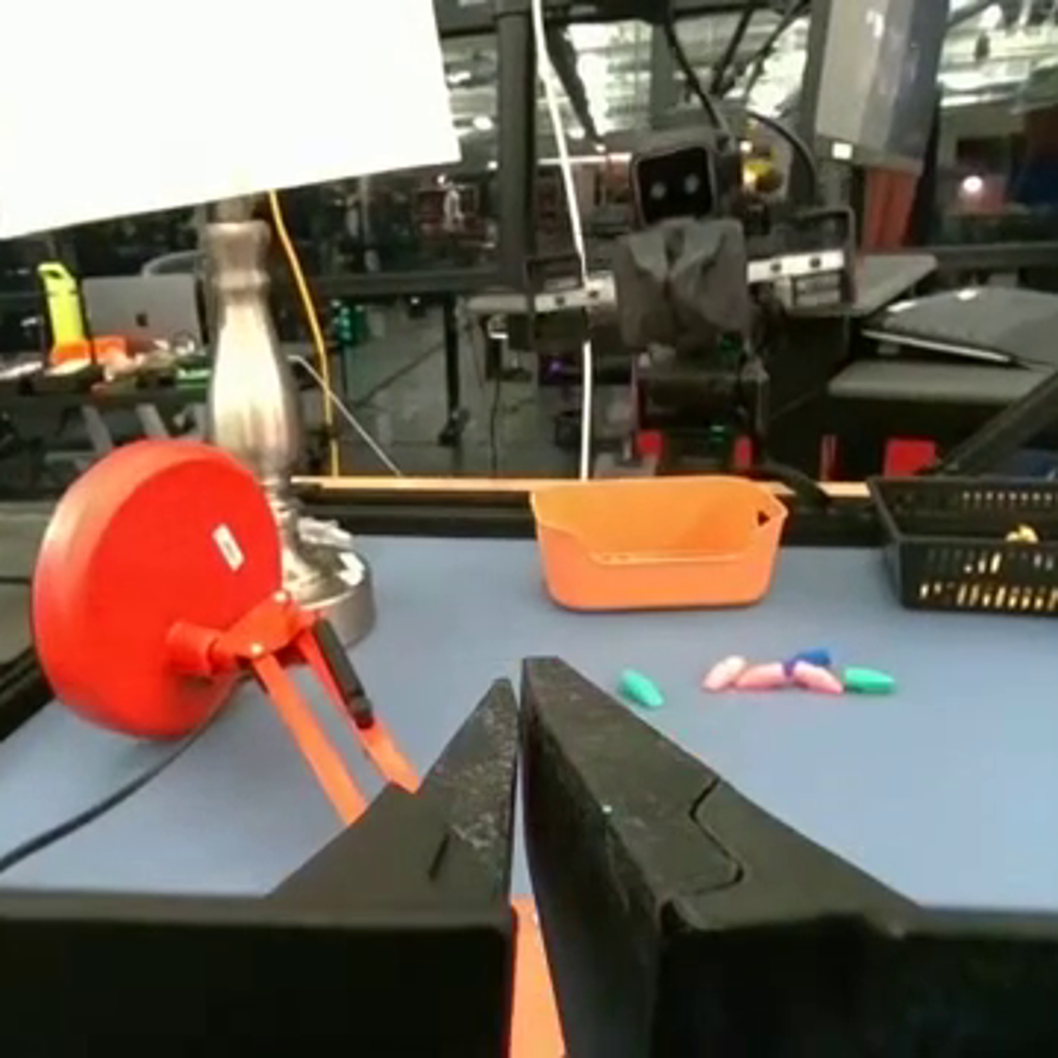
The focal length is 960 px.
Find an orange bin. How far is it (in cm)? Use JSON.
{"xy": [645, 515], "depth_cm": 67.1}
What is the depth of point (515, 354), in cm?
118.7
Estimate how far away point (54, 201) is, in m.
0.433
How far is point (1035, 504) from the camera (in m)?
0.631
